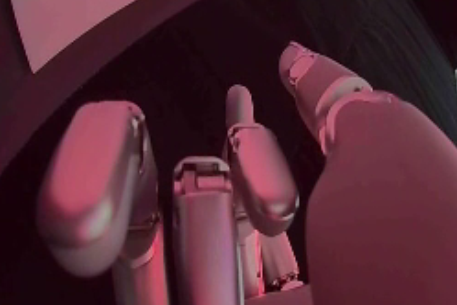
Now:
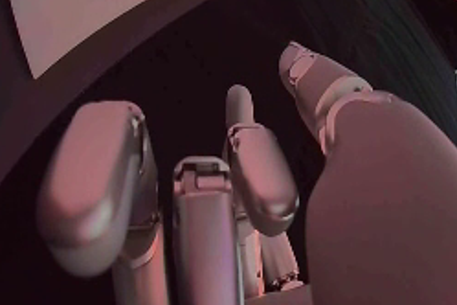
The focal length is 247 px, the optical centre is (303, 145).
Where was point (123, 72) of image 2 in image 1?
[122, 68]
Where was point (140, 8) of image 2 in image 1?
[139, 3]
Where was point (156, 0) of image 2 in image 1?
out of view
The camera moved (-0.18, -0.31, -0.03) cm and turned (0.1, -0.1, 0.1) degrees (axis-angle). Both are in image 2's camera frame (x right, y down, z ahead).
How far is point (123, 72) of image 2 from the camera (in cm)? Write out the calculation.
Same point in image 1: (122, 68)
Lens distortion: too large to triangulate
Estimated depth ≈ 24.7 cm
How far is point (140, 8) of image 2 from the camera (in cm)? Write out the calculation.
Same point in image 1: (139, 3)
Lens distortion: too large to triangulate
Estimated depth ≈ 20.8 cm
